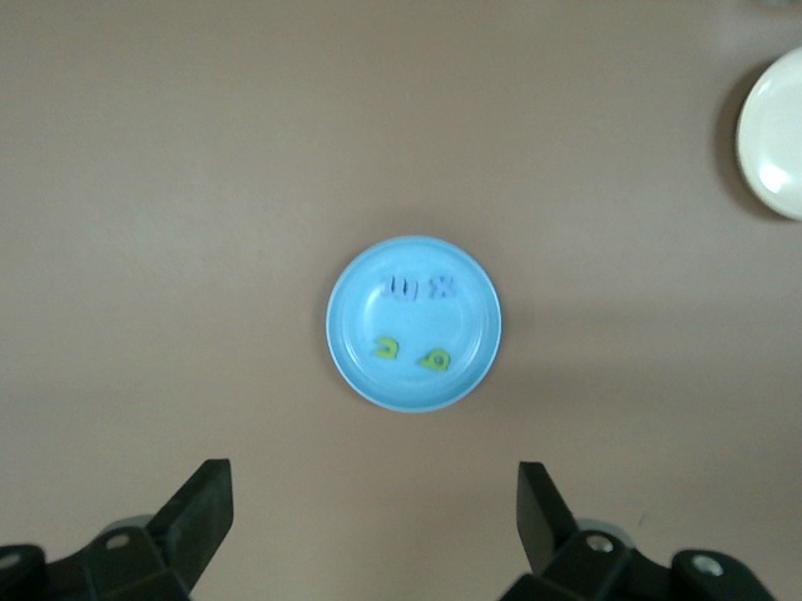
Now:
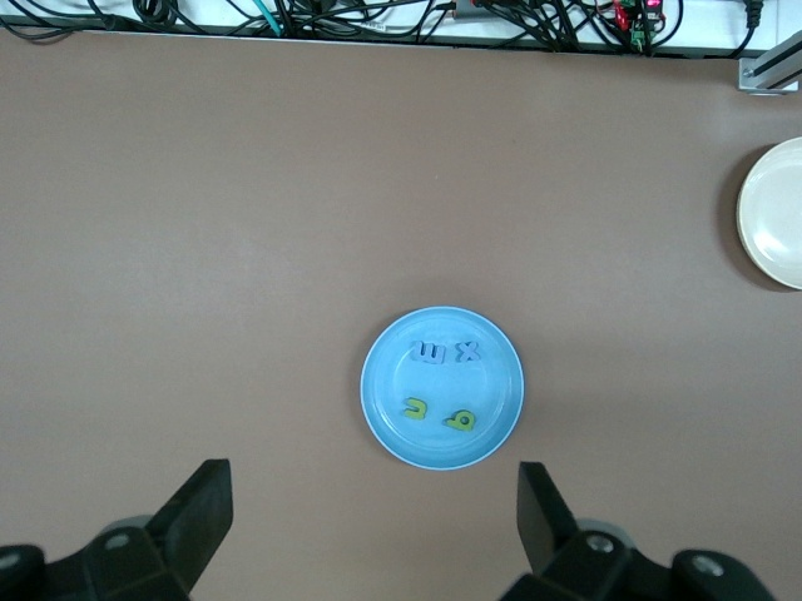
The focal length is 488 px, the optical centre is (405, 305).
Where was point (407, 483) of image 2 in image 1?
[379, 426]
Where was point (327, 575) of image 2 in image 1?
[297, 520]
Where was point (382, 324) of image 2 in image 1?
[350, 259]
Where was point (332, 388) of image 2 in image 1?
[297, 328]
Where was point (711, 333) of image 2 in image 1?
[702, 267]
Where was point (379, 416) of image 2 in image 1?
[348, 356]
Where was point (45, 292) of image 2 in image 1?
out of view
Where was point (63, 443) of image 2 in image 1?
[10, 389]
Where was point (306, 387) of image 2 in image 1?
[269, 327]
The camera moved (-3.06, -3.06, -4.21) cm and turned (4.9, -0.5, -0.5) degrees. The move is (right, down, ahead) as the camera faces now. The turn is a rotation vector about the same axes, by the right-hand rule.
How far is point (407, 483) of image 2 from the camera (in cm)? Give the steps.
Same point in image 1: (379, 426)
Lens distortion: small
Corrected for the turn = (379, 426) rotated by (-4.9, 0.5, 0.5) degrees = (381, 471)
Parallax in x = 381 − 407 = -26 px
Pixels from centre = 381 − 405 = -24 px
Depth = (focal length × move right − pixels from centre × move ahead) / parallax = (488 × (-3.06) − (-24) × (-4.21)) / (-26) = (-1493.28 − 101.04) / (-26) = -1594.32 / (-26) = 61.3 cm
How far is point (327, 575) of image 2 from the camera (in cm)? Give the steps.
Same point in image 1: (297, 520)
Lens distortion: small
Corrected for the turn = (297, 520) rotated by (-4.9, 0.5, 0.5) degrees = (295, 570)
Parallax in x = 295 − 327 = -32 px
Pixels from centre = 295 − 405 = -110 px
Depth = (focal length × move right − pixels from centre × move ahead) / parallax = (488 × (-3.06) − (-110) × (-4.21)) / (-32) = (-1493.28 − 463.1) / (-32) = -1956.38 / (-32) = 61.1 cm
